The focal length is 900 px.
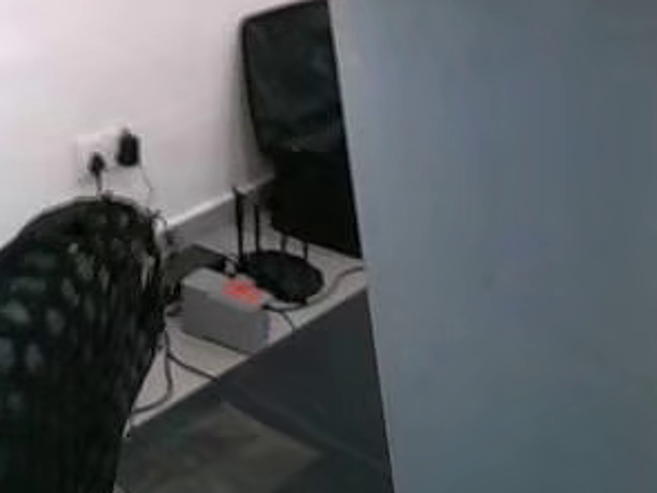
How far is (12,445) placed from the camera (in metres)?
0.066

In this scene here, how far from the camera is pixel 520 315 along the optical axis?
2.31 inches

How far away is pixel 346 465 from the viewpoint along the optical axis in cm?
37.7

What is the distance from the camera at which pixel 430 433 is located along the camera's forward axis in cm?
6.9

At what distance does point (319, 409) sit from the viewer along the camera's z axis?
41.0cm

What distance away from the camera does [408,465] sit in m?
0.072

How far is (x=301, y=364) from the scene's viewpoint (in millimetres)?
439

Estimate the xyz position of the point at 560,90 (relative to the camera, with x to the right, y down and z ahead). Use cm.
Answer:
(1.4, -0.9, 5.2)

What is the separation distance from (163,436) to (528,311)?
0.348 m

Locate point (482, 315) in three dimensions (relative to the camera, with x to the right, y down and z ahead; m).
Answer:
(0.010, 0.005, 0.061)

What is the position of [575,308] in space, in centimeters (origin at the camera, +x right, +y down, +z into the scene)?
(1.6, 0.4, 5.7)

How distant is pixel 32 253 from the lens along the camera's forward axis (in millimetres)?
81

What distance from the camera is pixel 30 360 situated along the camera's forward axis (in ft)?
0.231
